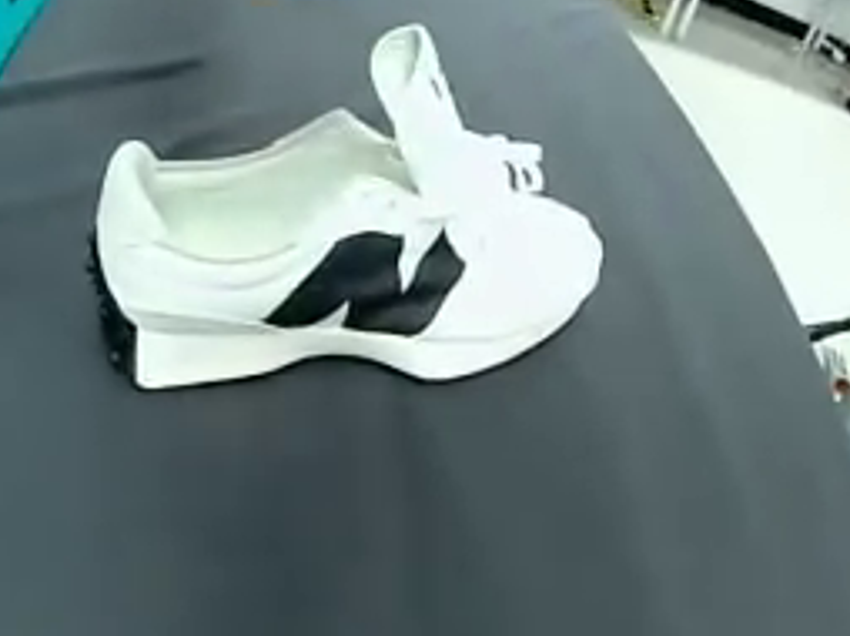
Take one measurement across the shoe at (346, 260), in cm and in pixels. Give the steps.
Real size ≈ 12.9 cm
Endpoints: (321, 117), (365, 361)
Size in pixels = √((365 - 321)² + (361 - 117)²) = 248 px
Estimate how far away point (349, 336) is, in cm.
36.2
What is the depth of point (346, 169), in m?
0.331
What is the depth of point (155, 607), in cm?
30.4
